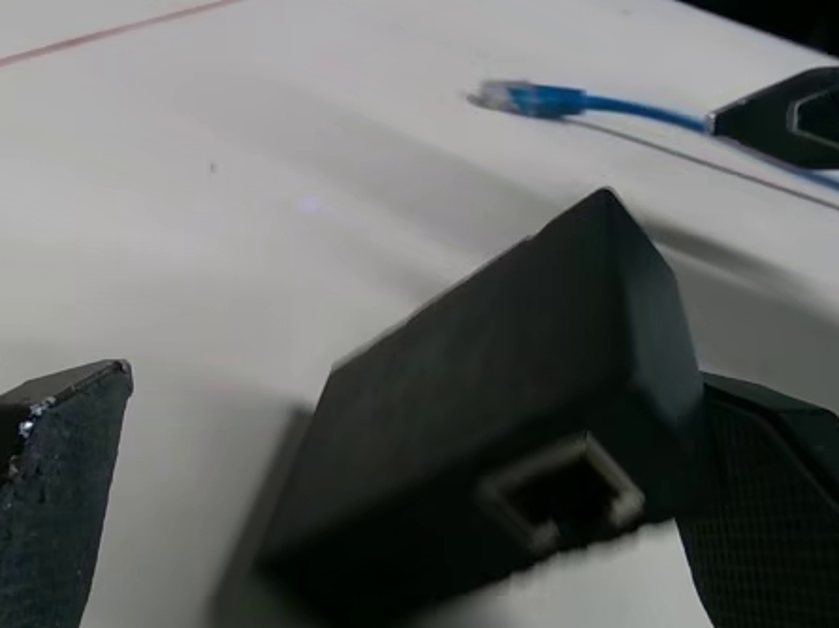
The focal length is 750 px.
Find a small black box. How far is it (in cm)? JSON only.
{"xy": [518, 427], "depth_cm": 7.9}
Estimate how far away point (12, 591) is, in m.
0.066
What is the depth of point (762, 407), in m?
0.076
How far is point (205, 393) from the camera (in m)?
0.125
